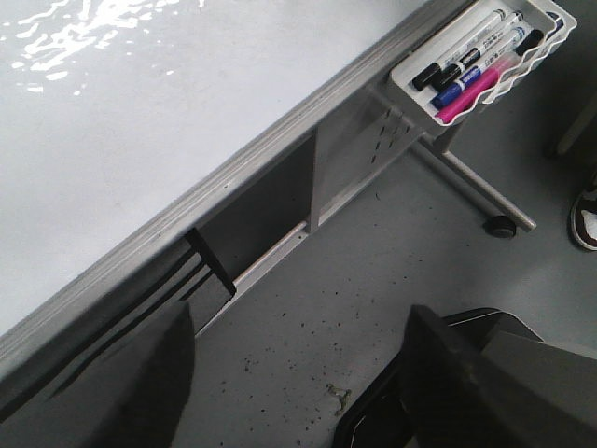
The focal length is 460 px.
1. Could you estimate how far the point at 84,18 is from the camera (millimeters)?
Maybe 221 millimeters.
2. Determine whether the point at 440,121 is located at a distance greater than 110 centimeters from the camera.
no
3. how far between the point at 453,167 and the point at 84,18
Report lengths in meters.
About 1.048 meters, straight-line.
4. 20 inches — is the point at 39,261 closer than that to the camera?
yes
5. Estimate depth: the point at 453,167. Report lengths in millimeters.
Looks like 1149 millimeters.
